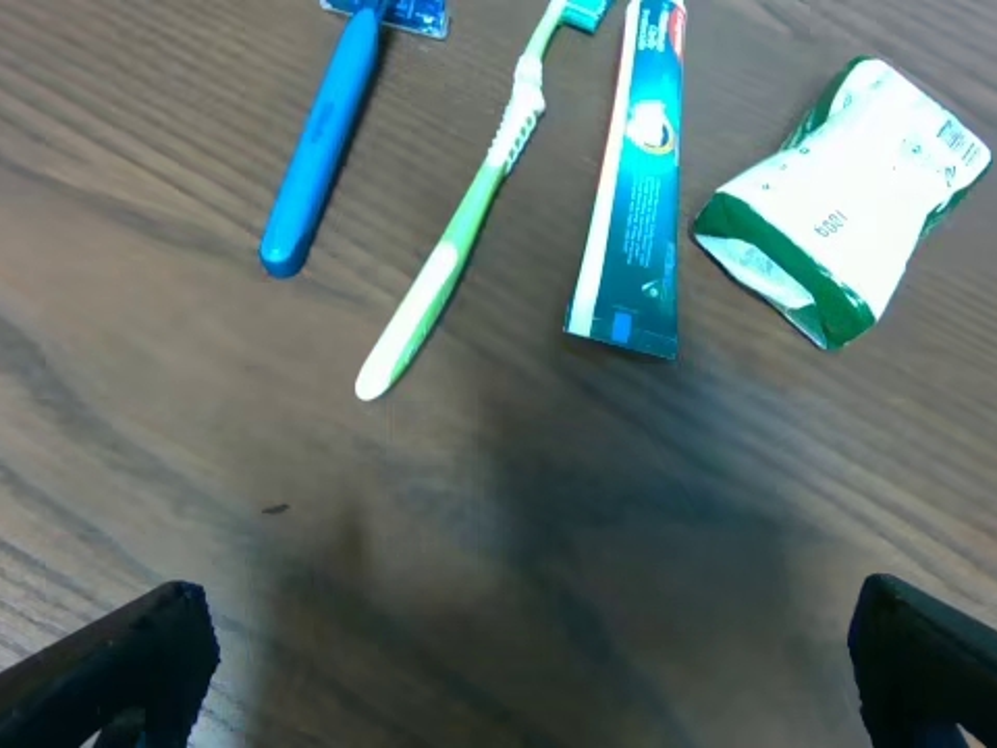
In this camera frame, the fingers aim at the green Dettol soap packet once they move up.
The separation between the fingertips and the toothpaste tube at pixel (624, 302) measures 11.5 centimeters.
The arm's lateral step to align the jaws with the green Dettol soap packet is 8.2 centimeters to the right.
